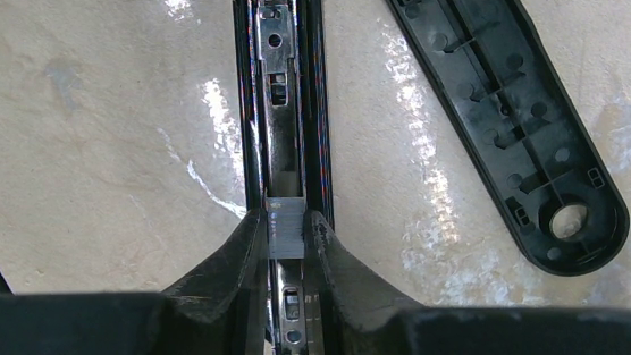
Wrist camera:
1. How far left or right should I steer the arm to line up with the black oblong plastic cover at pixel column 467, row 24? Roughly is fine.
It comes to 6 cm to the right.
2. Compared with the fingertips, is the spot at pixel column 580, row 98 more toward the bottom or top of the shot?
The spot at pixel column 580, row 98 is nearer the top of the shot than the fingertips.
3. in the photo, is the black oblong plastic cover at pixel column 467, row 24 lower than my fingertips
No.
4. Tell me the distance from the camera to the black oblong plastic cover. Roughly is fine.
It's about 16 cm away.
